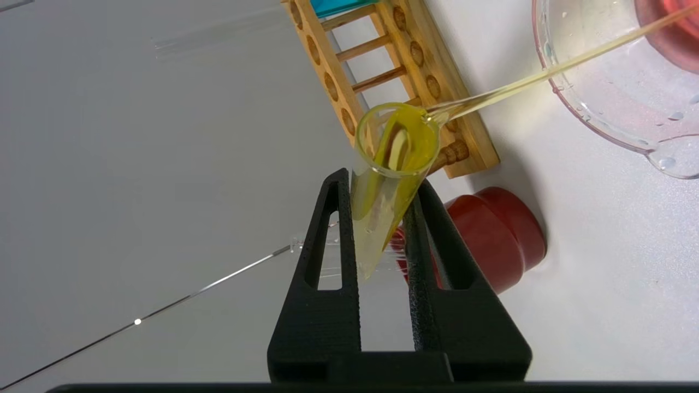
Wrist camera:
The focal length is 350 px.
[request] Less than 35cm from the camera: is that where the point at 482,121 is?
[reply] Yes.
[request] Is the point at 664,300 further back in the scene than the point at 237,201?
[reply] No.
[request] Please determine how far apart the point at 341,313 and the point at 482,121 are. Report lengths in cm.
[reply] 22.3cm.
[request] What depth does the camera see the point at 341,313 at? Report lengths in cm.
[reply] 7.7cm.
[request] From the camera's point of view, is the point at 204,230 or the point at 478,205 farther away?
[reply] The point at 204,230.
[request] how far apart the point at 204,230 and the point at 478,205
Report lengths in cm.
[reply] 32.8cm.
